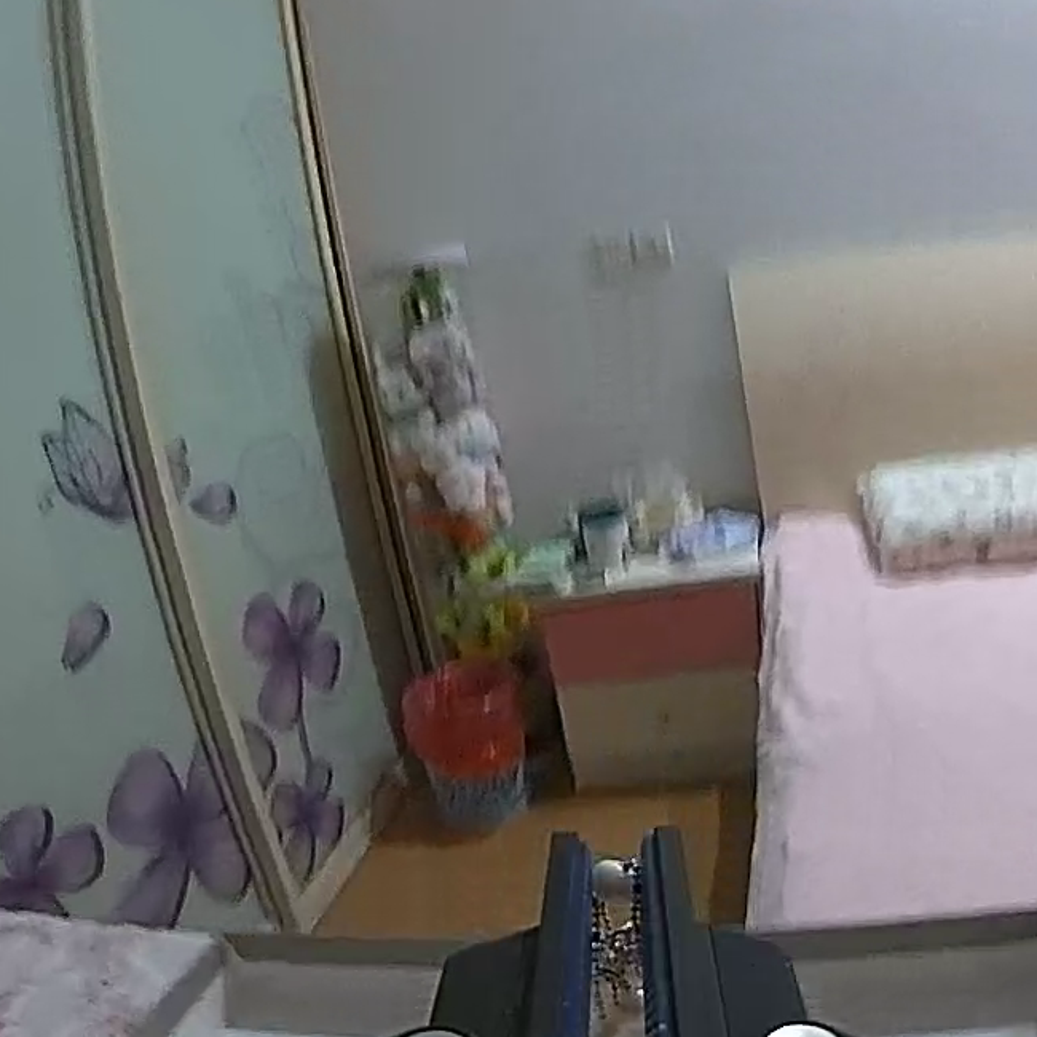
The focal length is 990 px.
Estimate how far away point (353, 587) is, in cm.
212.1
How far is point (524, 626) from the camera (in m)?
2.102
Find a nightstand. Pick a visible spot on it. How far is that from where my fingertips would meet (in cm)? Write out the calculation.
Where the fingertips would meet: at (624, 886), depth ≈ 12.9 cm
Nightstand: at (648, 653), depth ≈ 196.0 cm
Forward = object depth − fingertip depth = 196.0 − 12.9 = 183.1 cm
Right of the fingertips ≈ 6.4 cm
Down from the fingertips ≈ 4.1 cm
Distance = √(forward² + right² + down²) = √(183.1² + 6.4² + 4.1²) = 183.3 cm
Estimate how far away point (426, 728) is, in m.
1.997
